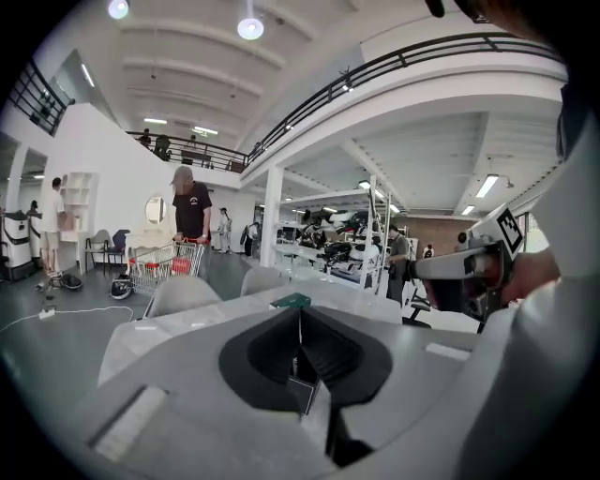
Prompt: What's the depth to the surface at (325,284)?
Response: Depth: 100 centimeters.

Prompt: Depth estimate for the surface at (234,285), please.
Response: I'd estimate 253 centimeters.

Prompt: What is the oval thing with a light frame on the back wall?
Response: It looks like a mirror.

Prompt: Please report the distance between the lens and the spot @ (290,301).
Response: The camera is 54 centimeters from the spot @ (290,301).

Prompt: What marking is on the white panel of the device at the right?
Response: It has a black and white square marker pattern on it.

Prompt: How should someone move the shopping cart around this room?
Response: Hold it by the handle and push it slowly, steering clear of the chairs and the cord on the floor.

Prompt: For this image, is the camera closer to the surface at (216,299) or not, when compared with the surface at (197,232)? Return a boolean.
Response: True

